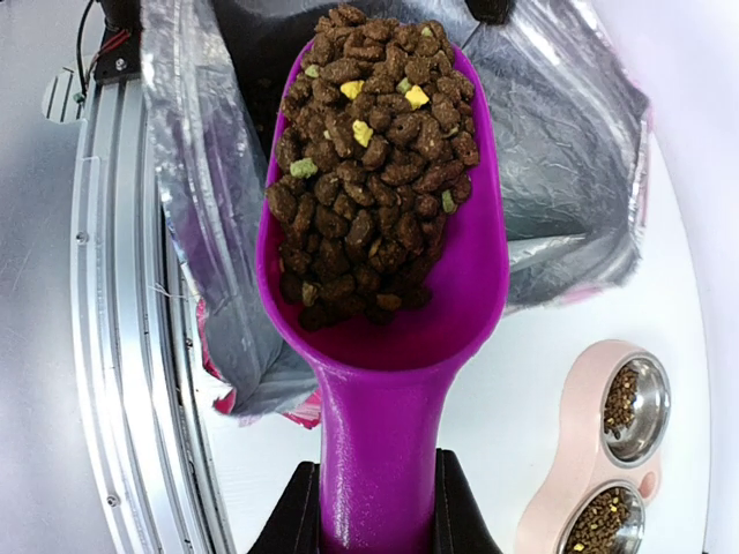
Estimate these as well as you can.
Q1. Distance of the spot at pixel (x=52, y=506) from the lens?
Options: 13.3 centimeters | 25.5 centimeters
A1. 25.5 centimeters

Q2. Distance of the spot at pixel (x=463, y=334) from the lens?
Options: 13.7 centimeters | 8.3 centimeters
A2. 8.3 centimeters

Q3. Distance of the spot at pixel (x=139, y=388) from the lens?
Options: 30.1 centimeters | 50.6 centimeters
A3. 30.1 centimeters

